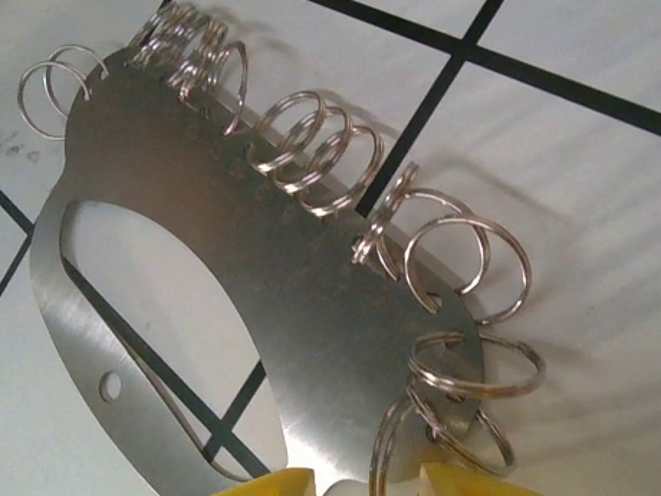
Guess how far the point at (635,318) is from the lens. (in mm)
about 93 millimetres
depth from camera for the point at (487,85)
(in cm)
about 11.8 centimetres
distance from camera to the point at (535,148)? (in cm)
about 10.9 centimetres
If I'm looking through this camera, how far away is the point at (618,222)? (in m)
about 0.098 metres
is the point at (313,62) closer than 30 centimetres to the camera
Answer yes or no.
yes
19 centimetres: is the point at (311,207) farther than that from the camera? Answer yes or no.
no
